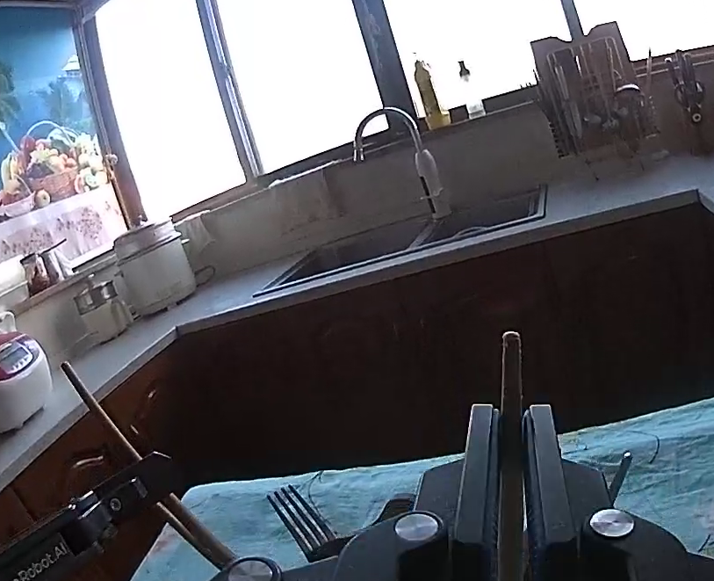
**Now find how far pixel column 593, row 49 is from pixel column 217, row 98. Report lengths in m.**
1.46

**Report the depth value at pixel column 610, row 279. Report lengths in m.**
1.08

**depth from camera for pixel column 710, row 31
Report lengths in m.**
1.34

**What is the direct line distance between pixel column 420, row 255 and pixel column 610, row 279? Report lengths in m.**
0.43

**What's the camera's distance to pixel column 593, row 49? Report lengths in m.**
1.26

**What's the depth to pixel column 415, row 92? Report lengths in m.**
1.77

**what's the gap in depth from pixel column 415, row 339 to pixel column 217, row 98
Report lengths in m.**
0.78

